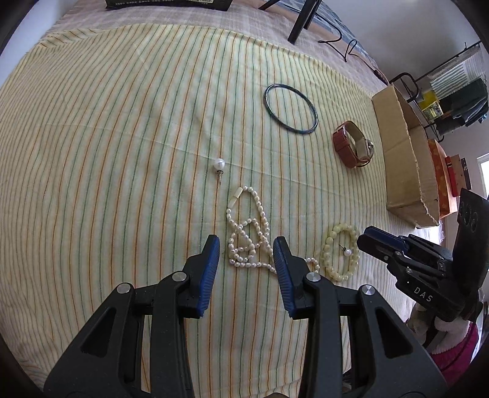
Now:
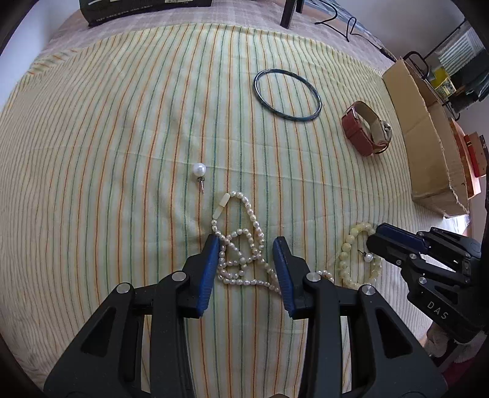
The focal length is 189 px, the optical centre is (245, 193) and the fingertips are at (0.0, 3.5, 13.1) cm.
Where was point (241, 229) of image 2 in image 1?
[251, 219]
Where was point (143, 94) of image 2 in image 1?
[169, 88]
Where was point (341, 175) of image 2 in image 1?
[329, 181]
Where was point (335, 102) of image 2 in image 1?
[328, 119]
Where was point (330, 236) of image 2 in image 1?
[318, 230]
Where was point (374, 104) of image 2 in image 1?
[361, 124]
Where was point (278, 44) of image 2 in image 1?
[286, 60]
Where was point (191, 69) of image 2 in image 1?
[212, 73]
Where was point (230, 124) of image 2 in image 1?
[244, 128]
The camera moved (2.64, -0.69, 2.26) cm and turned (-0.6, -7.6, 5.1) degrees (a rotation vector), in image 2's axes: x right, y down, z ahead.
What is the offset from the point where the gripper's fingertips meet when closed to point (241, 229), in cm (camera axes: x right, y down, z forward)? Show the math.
In image 1: (251, 219)
Lens distortion: small
With the camera's turn undone = (251, 219) rotated by (0.6, 7.6, -5.1) degrees = (279, 216)
Disparity in x = 279 - 241 = 38 px
Pixels from centre = 279 - 245 = 34 px
Depth = (focal length × move right - pixels from centre × move ahead) / disparity = (189 × 2.64 - 34 × 2.26) / 38 = (498.96 - 76.84) / 38 = 422.12 / 38 = 11.1 cm
Right of the camera = (x - centre x) × depth / focal length = (241 - 245) × 11.1 / 189 = -0.2 cm
Down from the camera = (y - centre y) × depth / focal length = (229 - 193) × 11.1 / 189 = 2.1 cm
From the fingertips = (right, down, depth) - fingertips = (-0.2, 2.1, 11.1) - (0.0, 3.5, 13.1) = (-0.2, -1.4, -2.0) cm
If I closed now, would that point be between the fingertips? maybe
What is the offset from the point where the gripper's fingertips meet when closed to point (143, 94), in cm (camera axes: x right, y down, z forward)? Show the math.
In image 1: (169, 88)
Lens distortion: too large to triangulate
Depth ≈ 12.3 cm
Right of the camera ≈ -8.3 cm
Down from the camera ≈ -8.1 cm
From the fingertips = (right, down, depth) - fingertips = (-8.3, -8.1, 12.3) - (0.0, 3.5, 13.1) = (-8.3, -11.6, -0.8) cm
If I closed now, would that point be between the fingertips? no
